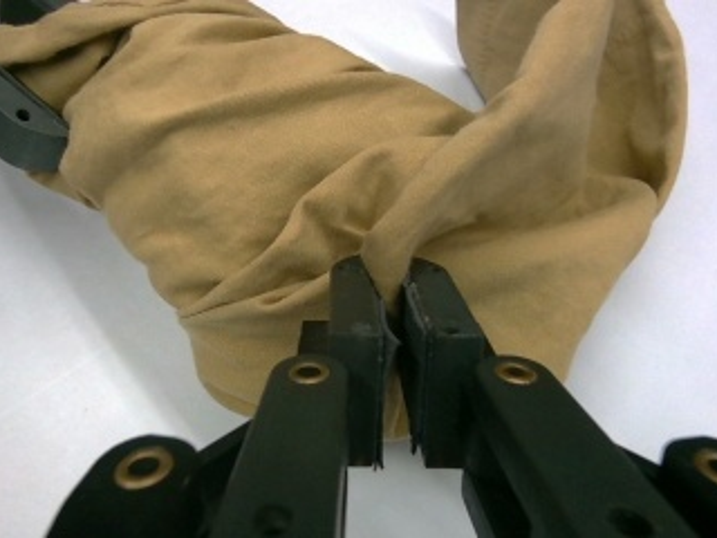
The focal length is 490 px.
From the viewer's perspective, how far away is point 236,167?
9.9 centimetres

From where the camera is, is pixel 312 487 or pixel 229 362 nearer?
pixel 312 487

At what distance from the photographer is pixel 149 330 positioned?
5.89 inches

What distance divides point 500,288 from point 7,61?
0.448 ft

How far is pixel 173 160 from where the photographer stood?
0.10 m

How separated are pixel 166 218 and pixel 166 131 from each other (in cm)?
1.8

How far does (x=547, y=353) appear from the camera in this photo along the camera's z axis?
11.5 cm

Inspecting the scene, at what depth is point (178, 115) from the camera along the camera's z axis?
0.10m

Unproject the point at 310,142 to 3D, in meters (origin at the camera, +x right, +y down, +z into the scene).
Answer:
(-0.010, -0.026, 0.101)

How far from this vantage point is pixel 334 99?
0.10 m

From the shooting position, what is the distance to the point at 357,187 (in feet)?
0.32

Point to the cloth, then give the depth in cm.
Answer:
[252,169], 9.9 cm

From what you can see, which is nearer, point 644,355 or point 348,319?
point 348,319

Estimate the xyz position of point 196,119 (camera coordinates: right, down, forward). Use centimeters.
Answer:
(-3.3, -3.1, 9.9)

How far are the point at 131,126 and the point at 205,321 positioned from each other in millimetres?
44

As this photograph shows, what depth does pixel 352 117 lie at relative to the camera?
0.341ft

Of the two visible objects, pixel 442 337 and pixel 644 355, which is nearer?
pixel 442 337
